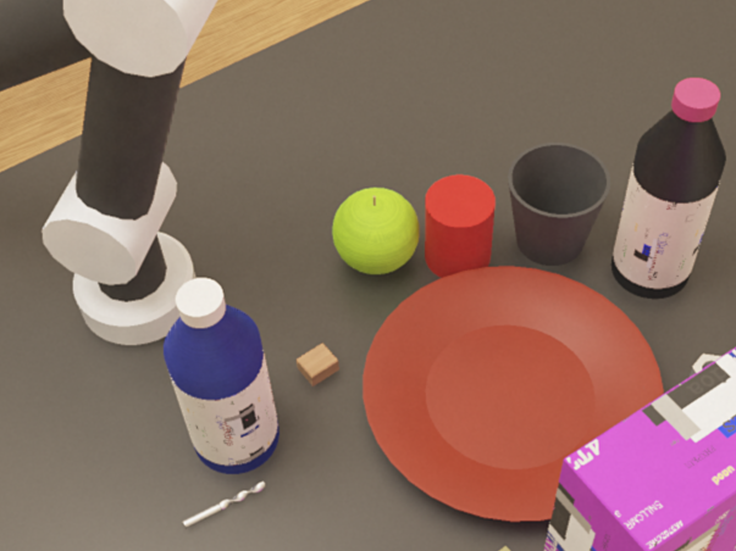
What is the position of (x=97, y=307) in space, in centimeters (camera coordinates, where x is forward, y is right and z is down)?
(88.5, -21.7, 2.6)

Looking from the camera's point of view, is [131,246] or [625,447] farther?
[131,246]

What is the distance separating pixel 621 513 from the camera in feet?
1.582

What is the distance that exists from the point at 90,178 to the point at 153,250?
0.110m

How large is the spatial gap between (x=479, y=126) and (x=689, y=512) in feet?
1.994

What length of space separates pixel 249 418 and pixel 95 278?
0.569 feet

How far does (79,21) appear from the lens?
62.7 cm

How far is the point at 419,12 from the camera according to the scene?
3.738 ft

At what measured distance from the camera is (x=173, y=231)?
0.976 metres

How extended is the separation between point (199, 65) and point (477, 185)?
1.510 m

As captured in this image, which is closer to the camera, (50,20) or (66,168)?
(50,20)

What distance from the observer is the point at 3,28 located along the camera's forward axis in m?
0.696

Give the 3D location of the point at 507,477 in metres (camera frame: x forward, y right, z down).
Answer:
(0.813, 0.101, 0.147)

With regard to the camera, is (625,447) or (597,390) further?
(597,390)

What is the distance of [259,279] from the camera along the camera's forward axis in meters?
0.940

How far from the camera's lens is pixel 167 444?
847 millimetres

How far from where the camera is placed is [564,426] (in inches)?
33.10
